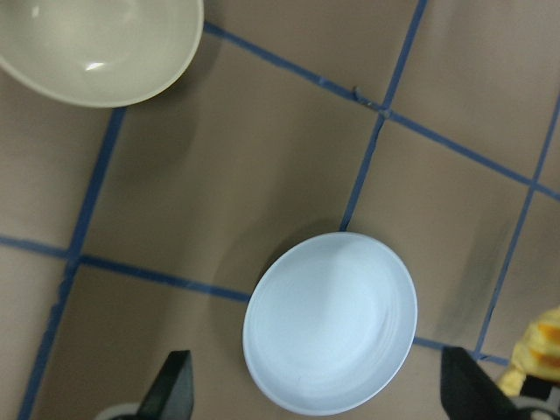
Input: Please tell me the depth of the surface at (220, 130) as seen from the camera. Reply in plain English.
Output: The range from the camera to the surface at (220, 130) is 38.3 centimetres.
Input: Please tell me the depth of the surface at (426, 353) as seen from the camera. Reply in plain English.
Output: The camera's distance to the surface at (426, 353) comes out to 50.0 centimetres.
Input: If I'm looking through this camera, how far away is the surface at (516, 368)? Reply in plain English.
Output: The distance between the lens and the surface at (516, 368) is 30.1 centimetres.
Input: Say the depth of the surface at (77, 348). Reply in plain English.
Output: The estimated depth of the surface at (77, 348) from the camera is 36.5 centimetres.
